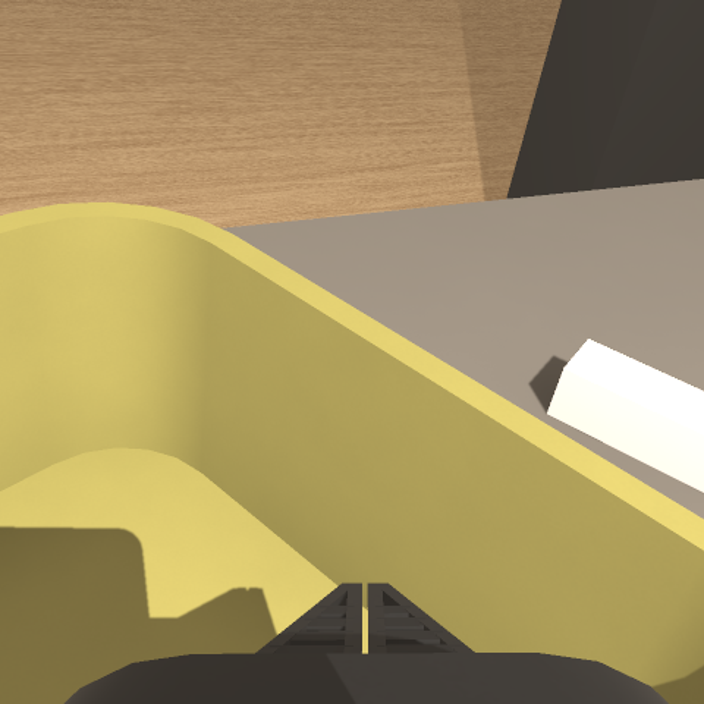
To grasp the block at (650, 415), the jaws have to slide right.
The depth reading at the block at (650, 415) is 28.8 centimeters.
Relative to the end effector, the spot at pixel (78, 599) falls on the left.
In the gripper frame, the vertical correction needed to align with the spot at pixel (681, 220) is 5.9 centimeters up.
